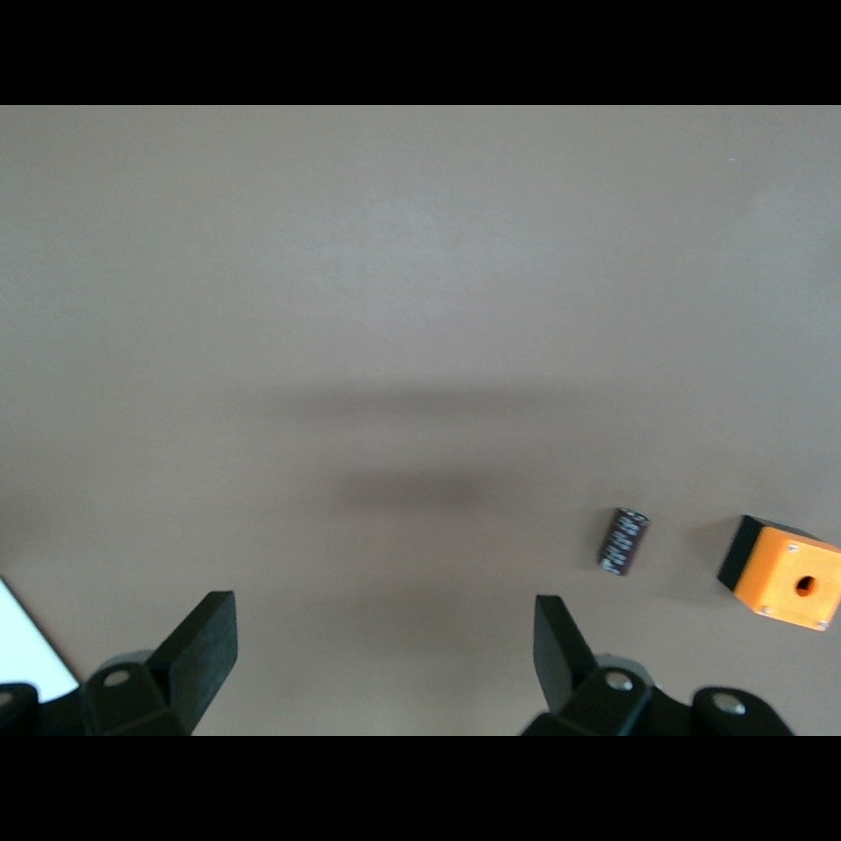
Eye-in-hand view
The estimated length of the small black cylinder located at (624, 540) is 66 mm.
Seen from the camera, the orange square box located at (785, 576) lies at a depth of 464 mm.
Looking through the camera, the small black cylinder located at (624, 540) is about 489 mm away.
